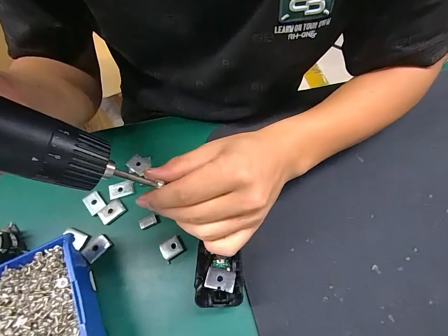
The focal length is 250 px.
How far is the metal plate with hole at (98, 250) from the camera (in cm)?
28.5
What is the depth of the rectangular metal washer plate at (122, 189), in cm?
31.4
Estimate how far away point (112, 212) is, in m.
0.301
